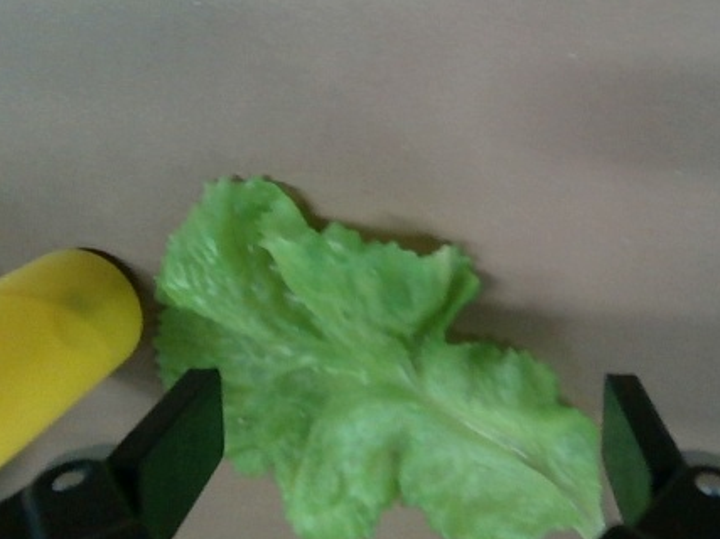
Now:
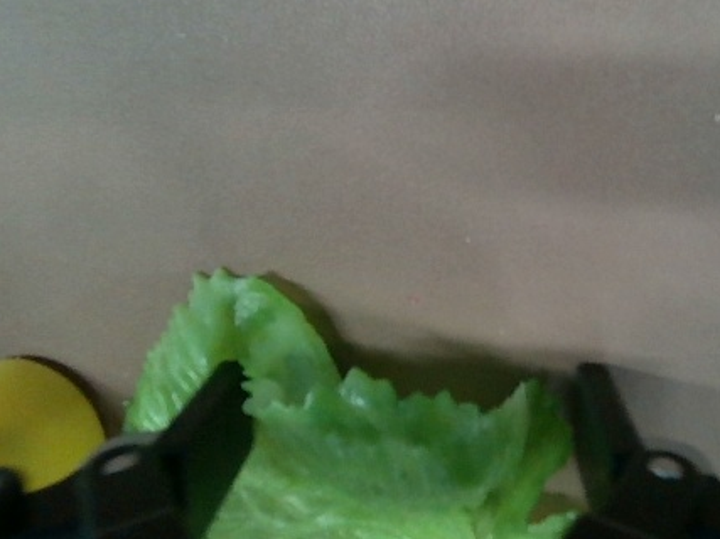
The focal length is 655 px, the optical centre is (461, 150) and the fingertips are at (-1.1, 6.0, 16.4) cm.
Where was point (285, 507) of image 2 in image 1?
[273, 353]
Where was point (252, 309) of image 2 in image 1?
[249, 200]
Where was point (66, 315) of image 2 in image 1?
[108, 214]
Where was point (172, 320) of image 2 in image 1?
[189, 214]
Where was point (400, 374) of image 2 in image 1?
[364, 229]
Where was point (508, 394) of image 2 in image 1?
[436, 248]
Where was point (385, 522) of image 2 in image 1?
[346, 359]
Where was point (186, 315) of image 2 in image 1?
[199, 210]
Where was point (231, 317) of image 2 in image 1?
[234, 210]
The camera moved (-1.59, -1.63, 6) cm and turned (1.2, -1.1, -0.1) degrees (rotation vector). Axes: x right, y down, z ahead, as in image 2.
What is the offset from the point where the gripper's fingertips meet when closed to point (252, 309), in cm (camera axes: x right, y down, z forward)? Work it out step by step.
Match in image 1: (249, 200)
Lens distortion: small
Without the rotation = (249, 200) rotated by (-1.2, 1.1, 0.1) degrees = (262, 213)
Parallax in y = 213 - 309 = -96 px
Pixels from centre = 213 - 150 = 63 px
Depth = (focal length * move down - pixels from centre * move ahead) / parallax = (655 * (-1.63) - 63 * 6) / (-96) = (-1067.65 - 378) / (-96) = -1445.65 / (-96) = 15.1 cm
Right of the camera = (x - centre x) * depth / focal length = (252 - 461) * 15.1 / 655 = -4.8 cm
Down from the camera = (y - centre y) * depth / focal length = (309 - 150) * 15.1 / 655 = 3.7 cm
From the fingertips = (right, down, depth) - fingertips = (-4.8, 3.7, 15.1) - (-1.1, 6.0, 16.4) = (-3.7, -2.3, -1.3) cm
If I closed now, would that point be between the fingertips? no
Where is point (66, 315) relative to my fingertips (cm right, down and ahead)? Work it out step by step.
Match in image 1: (108, 214)
Lens distortion: small
Without the rotation = (108, 214) rotated by (-1.2, 1.1, 0.1) degrees = (123, 227)
Parallax in y = 227 - 315 = -88 px
Pixels from centre = 227 - 150 = 77 px
Depth = (focal length * move down - pixels from centre * move ahead) / parallax = (655 * (-1.63) - 77 * 6) / (-88) = (-1067.65 - 462) / (-88) = -1529.65 / (-88) = 17.4 cm
Right of the camera = (x - centre x) * depth / focal length = (66 - 461) * 17.4 / 655 = -10.5 cm
Down from the camera = (y - centre y) * depth / focal length = (315 - 150) * 17.4 / 655 = 4.4 cm
From the fingertips = (right, down, depth) - fingertips = (-10.5, 4.4, 17.4) - (-1.1, 6.0, 16.4) = (-9.4, -1.6, 1.0) cm
If I closed now, would that point be between the fingertips? no
